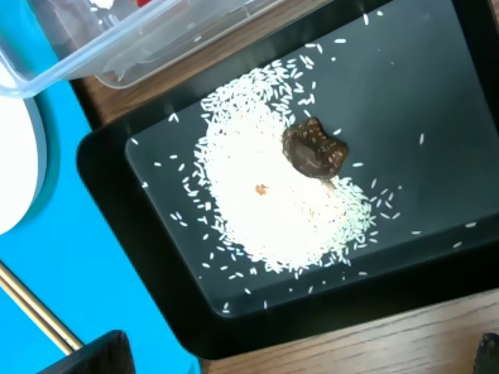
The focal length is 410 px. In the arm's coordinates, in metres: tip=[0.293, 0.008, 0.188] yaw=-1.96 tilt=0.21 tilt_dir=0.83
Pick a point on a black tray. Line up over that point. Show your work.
Black tray: at (423, 84)
Spot straight below the gripper: (360, 157)
Offset right in the picture ≈ 0.036 m
Offset up in the picture ≈ 0.048 m
Picture right, in the arm's axes = (cos(yaw), sin(yaw)) = (cos(-1.96), sin(-1.96)) = (-0.379, -0.925)
Picture up, in the arm's axes = (-sin(yaw), cos(yaw)) = (0.925, -0.379)
Move = offset right × picture right + offset up × picture up = 0.036 × (-0.379, -0.925) + 0.048 × (0.925, -0.379) = (0.031, -0.051) m
Goal = tip + move = (0.293, 0.008) + (0.031, -0.051) = (0.324, -0.043) m
Distance to move = √(0.031² + (-0.051)²) = 0.060 m
Already lined up (within 0.02 m)? 0.060 ≥ 0.02, so no
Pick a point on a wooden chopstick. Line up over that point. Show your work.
Wooden chopstick: at (22, 296)
Spot straight below the gripper: (360, 157)
Offset right in the picture ≈ -0.304 m
Offset up in the picture ≈ -0.149 m
Picture right, in the arm's axes = (cos(yaw), sin(yaw)) = (cos(-1.96), sin(-1.96)) = (-0.379, -0.925)
Picture up, in the arm's axes = (-sin(yaw), cos(yaw)) = (0.925, -0.379)
Move = offset right × picture right + offset up × picture up = -0.304 × (-0.379, -0.925) + (-0.149) × (0.925, -0.379) = (-0.023, 0.338) m
Goal = tip + move = (0.293, 0.008) + (-0.023, 0.338) = (0.270, 0.346) m
Distance to move = √((-0.023)² + 0.338²) = 0.339 m
Already lined up (within 0.02 m)? 0.339 ≥ 0.02, so no
